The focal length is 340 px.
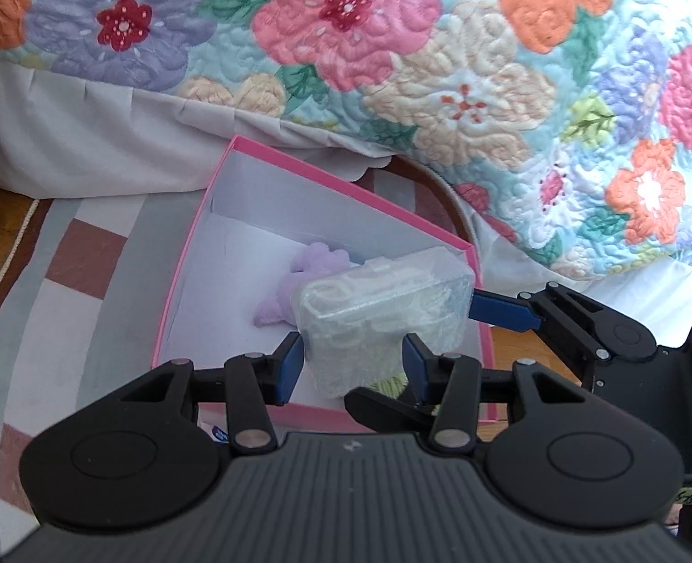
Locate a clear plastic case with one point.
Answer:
(384,312)

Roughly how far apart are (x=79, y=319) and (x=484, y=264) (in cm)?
44.8

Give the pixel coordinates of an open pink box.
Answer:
(188, 262)

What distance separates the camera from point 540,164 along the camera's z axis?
0.285 meters

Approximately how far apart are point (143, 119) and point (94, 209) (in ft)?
0.346

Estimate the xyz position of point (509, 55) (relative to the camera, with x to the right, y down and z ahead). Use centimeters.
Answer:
(12.7, -17.2, 19.6)

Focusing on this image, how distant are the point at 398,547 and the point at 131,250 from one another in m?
0.322

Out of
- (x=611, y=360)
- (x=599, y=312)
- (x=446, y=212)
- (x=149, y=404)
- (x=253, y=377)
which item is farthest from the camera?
(x=446, y=212)

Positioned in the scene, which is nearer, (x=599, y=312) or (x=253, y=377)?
(x=253, y=377)

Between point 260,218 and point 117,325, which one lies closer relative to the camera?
point 117,325

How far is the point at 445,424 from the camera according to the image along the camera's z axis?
64mm

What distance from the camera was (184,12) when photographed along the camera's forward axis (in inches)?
7.06

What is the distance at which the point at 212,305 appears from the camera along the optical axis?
296 millimetres

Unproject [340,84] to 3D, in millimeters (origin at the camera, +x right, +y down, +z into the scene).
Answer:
(-5, -179, 273)

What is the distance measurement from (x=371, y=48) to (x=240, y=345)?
0.286 m

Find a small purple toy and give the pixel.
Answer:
(297,280)

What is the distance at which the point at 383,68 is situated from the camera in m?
0.246

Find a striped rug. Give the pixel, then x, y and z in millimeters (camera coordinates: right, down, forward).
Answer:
(74, 262), at (-246, -12, 234)

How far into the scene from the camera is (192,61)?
0.727 feet

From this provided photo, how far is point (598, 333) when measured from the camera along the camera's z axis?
13.5cm

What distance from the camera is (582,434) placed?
51 millimetres
